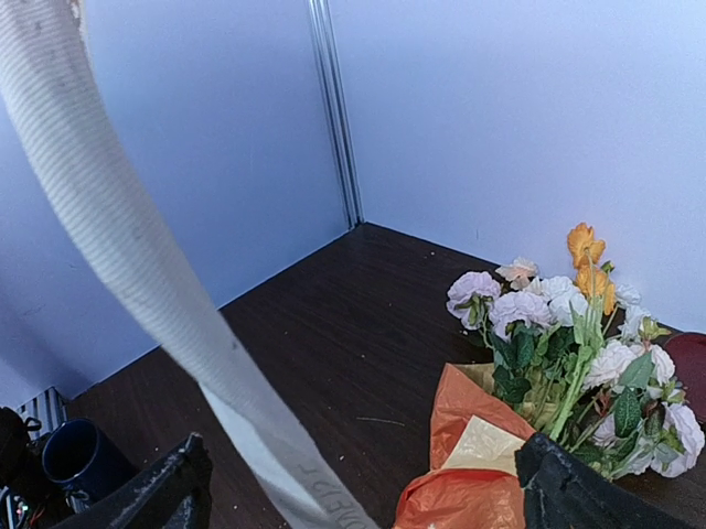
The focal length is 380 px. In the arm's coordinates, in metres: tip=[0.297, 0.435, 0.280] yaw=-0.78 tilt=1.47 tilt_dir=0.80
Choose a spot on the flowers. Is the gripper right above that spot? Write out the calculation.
Flowers: pixel (552, 320)
Spot straight below the gripper: below the image
Error right in the image ≈ 0.209 m
Error up in the image ≈ 0.278 m
Image right, in the arm's axes = (cos(yaw), sin(yaw)) = (cos(-0.78), sin(-0.78)) = (0.711, -0.703)
Image up, in the arm's axes = (-sin(yaw), cos(yaw)) = (0.703, 0.711)
Move = error right × image right + error up × image up = 0.209 × (0.711, -0.703) + 0.278 × (0.703, 0.711) = (0.344, 0.051) m
New position = tip + move = (0.297, 0.435) + (0.344, 0.051) = (0.641, 0.486) m
Distance to move = √(0.344² + 0.051²) = 0.348 m
Lined up (within 0.02 m)? 0.348 ≥ 0.02, so no
